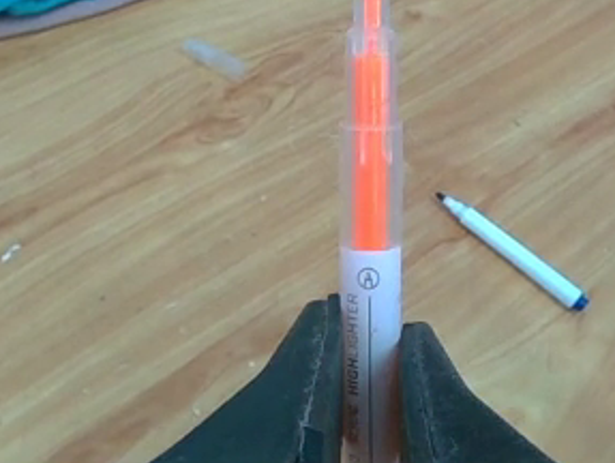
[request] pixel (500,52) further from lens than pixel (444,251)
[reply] yes
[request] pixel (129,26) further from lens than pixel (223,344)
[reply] yes
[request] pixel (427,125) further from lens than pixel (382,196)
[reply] yes
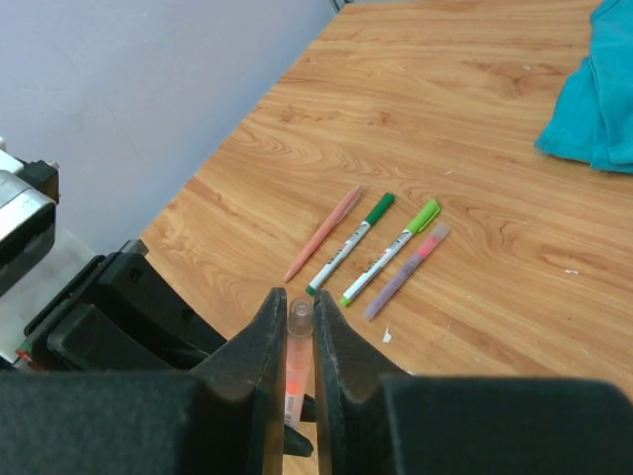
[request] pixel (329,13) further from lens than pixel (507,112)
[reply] yes
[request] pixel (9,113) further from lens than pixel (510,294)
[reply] yes
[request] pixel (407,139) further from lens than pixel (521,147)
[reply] yes
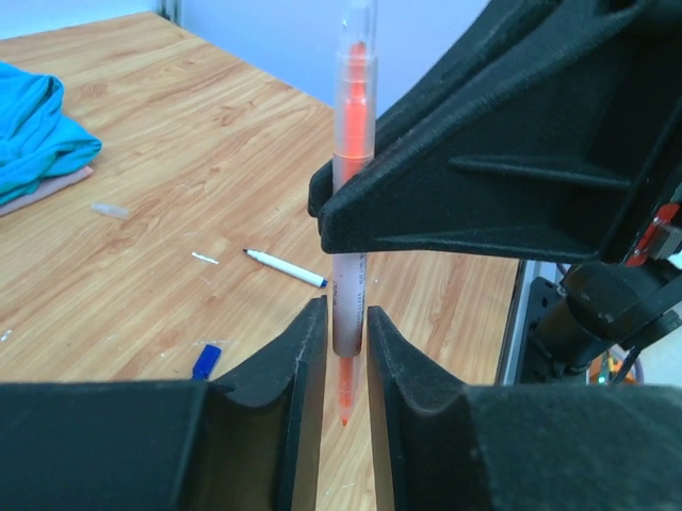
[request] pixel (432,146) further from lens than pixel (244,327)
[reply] no
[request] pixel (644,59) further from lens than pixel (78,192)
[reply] no
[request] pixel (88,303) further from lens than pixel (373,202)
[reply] yes
